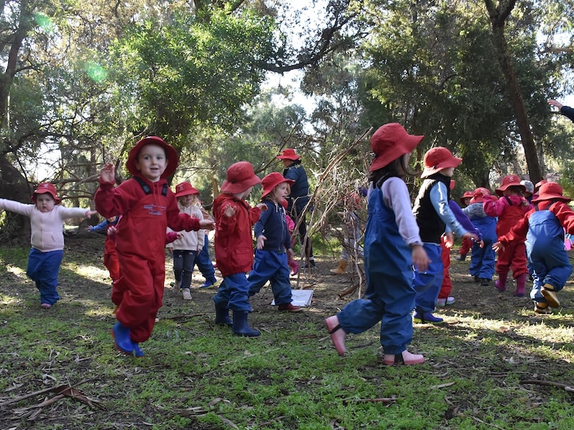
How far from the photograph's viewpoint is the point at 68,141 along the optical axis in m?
10.7

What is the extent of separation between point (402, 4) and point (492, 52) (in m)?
2.69

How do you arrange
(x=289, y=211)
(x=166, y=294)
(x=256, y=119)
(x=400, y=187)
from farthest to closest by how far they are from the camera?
(x=256, y=119) → (x=289, y=211) → (x=166, y=294) → (x=400, y=187)

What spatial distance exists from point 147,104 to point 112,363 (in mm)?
7762

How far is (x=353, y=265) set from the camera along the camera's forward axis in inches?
269

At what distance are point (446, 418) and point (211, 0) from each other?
13.9 metres

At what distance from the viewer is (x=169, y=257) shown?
39.4ft

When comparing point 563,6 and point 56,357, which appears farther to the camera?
point 563,6

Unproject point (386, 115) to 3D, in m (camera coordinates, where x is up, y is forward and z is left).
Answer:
(3.11, 16.22, -3.11)

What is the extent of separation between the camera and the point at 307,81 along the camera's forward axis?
17.6 metres

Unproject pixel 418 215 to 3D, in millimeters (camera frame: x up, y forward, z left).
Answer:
(-7, 4948, -1256)

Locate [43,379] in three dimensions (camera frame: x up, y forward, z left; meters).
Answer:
(-1.17, 3.68, 1.73)

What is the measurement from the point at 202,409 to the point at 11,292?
17.8ft

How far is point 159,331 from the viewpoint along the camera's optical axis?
16.9 ft

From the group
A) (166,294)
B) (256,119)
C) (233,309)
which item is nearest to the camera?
(233,309)

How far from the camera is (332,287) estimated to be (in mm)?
7789

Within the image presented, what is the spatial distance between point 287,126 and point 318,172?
748 inches

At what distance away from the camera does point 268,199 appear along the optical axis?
6143 millimetres

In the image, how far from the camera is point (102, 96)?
415 inches

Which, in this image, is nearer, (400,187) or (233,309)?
(400,187)

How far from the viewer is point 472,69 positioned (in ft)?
45.2

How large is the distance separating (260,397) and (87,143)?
895 cm

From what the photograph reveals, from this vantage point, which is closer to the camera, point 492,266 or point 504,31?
point 492,266
